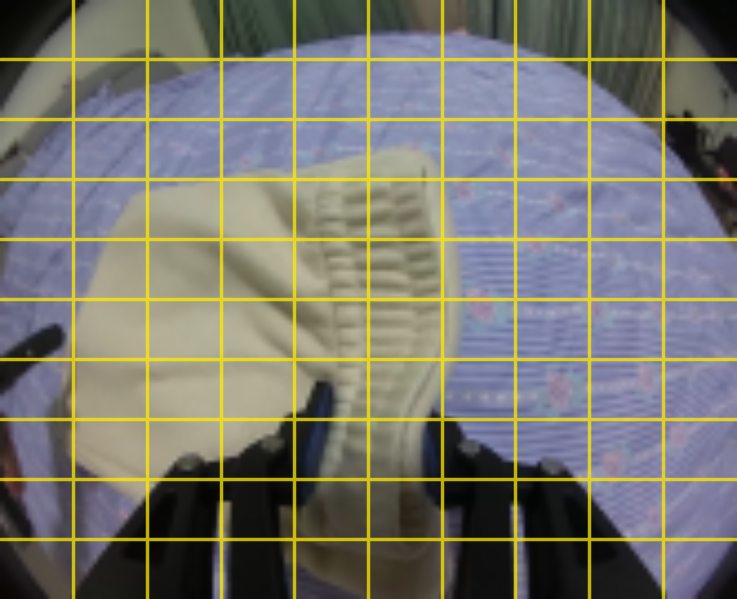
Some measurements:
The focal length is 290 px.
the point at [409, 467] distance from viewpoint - 8.0 cm.
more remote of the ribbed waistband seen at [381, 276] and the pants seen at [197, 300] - The pants.
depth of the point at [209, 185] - 15.3 cm.
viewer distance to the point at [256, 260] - 13.0 cm.
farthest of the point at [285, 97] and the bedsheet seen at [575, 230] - The point at [285, 97].
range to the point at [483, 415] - 12.9 cm.
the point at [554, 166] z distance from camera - 21.2 cm.
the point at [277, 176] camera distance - 14.9 cm.
